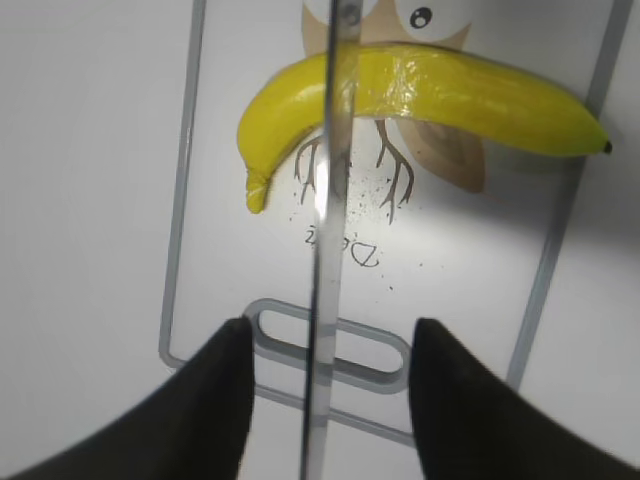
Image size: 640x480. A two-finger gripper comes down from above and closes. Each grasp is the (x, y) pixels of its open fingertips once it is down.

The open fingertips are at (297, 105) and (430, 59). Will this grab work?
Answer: No

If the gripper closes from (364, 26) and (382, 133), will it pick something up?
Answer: Yes

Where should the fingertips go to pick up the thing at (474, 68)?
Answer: [[380, 26], [401, 144]]

